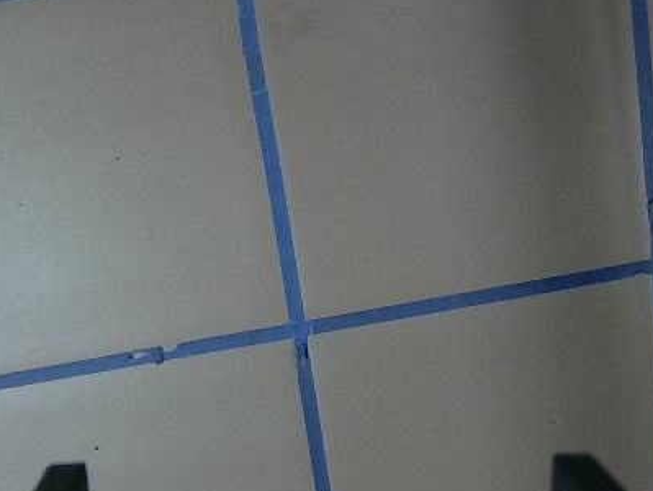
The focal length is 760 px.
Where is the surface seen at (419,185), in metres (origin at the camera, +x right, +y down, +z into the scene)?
(0.058, -0.038, 0.485)

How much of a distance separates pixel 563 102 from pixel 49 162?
321mm

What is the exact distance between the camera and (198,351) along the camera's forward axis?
1.615ft

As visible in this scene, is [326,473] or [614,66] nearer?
[614,66]

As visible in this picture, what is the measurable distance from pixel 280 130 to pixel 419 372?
18.4 cm

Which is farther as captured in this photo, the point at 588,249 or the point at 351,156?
the point at 588,249

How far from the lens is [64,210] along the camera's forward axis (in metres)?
0.461

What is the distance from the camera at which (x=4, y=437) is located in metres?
0.490

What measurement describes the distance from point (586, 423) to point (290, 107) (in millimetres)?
291

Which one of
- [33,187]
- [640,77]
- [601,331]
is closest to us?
[33,187]

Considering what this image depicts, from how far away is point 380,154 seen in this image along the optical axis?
0.478 metres

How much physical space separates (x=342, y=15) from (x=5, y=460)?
0.359 meters

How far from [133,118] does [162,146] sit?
25mm

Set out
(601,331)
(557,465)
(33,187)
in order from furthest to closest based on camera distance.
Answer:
1. (601,331)
2. (33,187)
3. (557,465)

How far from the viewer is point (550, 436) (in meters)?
0.535

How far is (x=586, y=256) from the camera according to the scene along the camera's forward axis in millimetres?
509

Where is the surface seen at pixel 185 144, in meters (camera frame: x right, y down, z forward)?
(-0.087, -0.062, 0.461)

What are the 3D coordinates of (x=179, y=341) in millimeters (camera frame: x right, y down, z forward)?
(-95, 62, 489)

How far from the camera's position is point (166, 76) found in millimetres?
450

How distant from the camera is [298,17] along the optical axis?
17.82 inches

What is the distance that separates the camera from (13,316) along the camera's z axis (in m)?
0.472

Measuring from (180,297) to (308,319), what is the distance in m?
0.084

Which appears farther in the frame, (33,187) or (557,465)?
(33,187)
